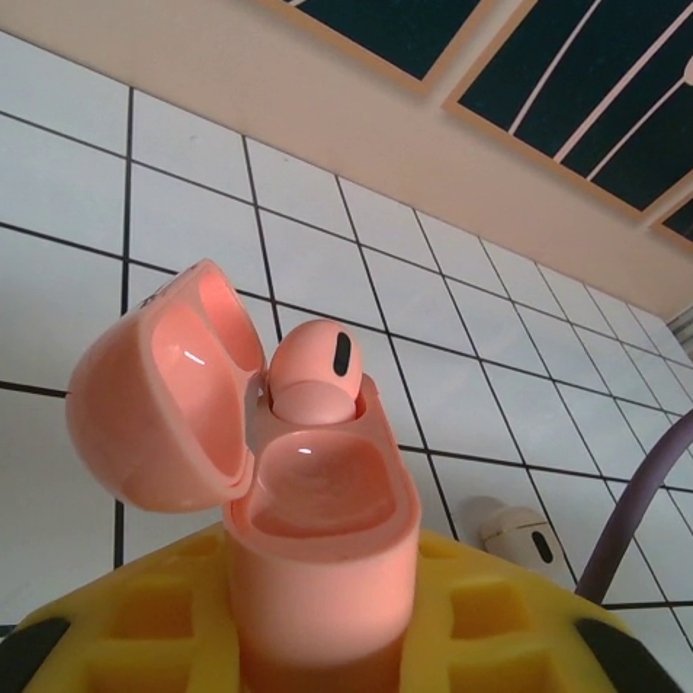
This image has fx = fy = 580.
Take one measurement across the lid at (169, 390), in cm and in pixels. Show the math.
Real size ≈ 2.2 cm
Edge pixels: (122, 320), (240, 496)
Size in pixels = sqrt((240 - 122)^2 + (496 - 320)^2) = 212 px
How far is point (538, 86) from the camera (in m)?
0.52
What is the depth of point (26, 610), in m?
0.20
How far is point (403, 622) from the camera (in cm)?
6.2
